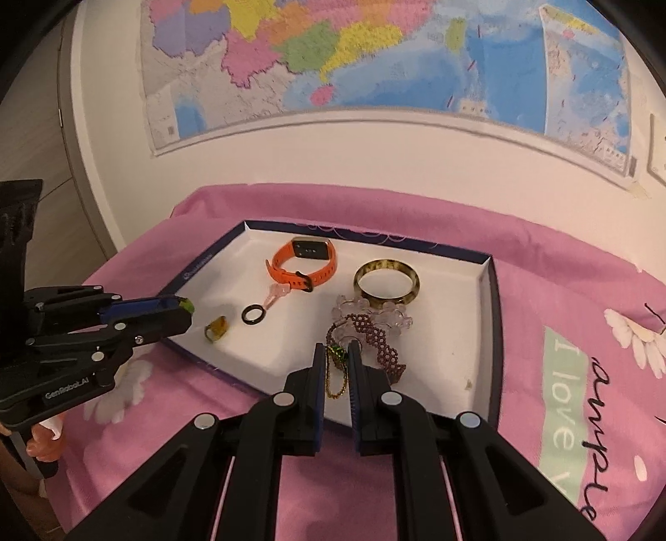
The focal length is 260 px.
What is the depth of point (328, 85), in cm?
25.3
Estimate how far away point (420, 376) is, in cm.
16.8
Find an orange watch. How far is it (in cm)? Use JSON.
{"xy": [301, 246], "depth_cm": 27.3}
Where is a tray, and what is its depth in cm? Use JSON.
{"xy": [452, 353], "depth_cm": 17.8}
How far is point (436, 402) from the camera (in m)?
0.151
